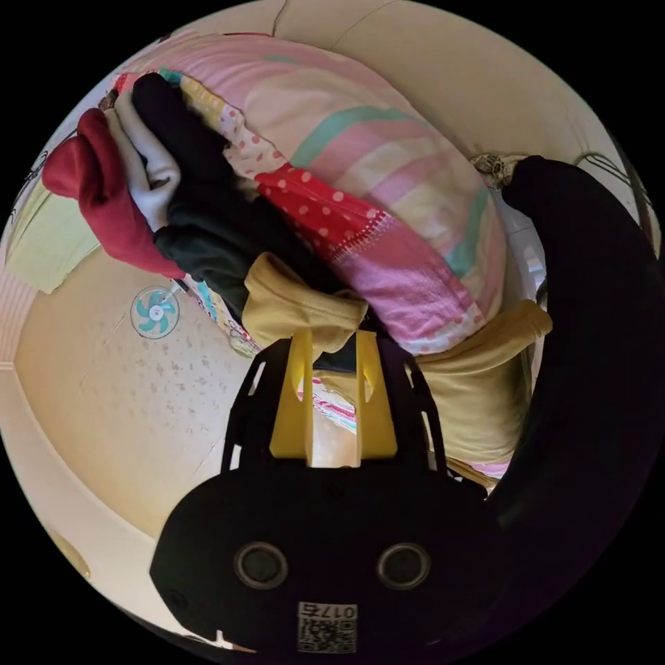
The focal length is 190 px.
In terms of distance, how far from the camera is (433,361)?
174mm

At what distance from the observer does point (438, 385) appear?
19.6cm

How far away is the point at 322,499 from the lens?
0.04m

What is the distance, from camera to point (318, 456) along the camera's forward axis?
1522 millimetres

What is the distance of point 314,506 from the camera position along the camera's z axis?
0.131 ft
